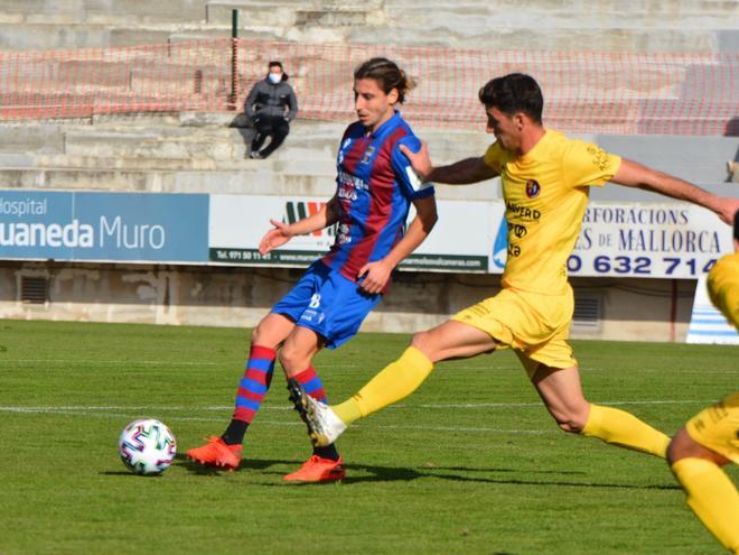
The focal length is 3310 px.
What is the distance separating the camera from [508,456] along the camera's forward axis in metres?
21.6

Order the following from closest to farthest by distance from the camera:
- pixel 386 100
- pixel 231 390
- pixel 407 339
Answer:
pixel 386 100 → pixel 231 390 → pixel 407 339

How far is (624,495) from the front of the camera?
18.3m

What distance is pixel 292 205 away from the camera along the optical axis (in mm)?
50632

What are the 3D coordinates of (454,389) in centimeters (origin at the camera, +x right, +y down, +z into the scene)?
(82, 109, 3221)

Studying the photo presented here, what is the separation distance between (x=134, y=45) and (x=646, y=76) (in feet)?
33.6

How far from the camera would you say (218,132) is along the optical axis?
57.9 meters

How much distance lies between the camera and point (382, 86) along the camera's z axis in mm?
18578

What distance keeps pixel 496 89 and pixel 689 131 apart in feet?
136

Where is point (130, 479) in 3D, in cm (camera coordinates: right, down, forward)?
(-132, 111, 1824)

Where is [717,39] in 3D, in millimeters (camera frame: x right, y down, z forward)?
(6431, -4391, 61187)

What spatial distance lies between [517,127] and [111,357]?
20786 mm

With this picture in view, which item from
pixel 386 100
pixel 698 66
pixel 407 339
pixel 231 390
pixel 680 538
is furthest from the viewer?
pixel 698 66

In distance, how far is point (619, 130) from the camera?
194 ft

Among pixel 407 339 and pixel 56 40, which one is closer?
pixel 407 339

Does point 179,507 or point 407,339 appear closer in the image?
point 179,507

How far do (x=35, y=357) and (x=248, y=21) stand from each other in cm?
2771

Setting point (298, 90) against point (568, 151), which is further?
point (298, 90)

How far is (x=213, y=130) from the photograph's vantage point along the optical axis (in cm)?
5814

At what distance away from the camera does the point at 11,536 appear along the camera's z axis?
14.4 meters

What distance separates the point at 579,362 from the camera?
40238 millimetres

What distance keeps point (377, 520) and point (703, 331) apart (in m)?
35.5

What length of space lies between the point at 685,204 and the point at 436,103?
40.9ft
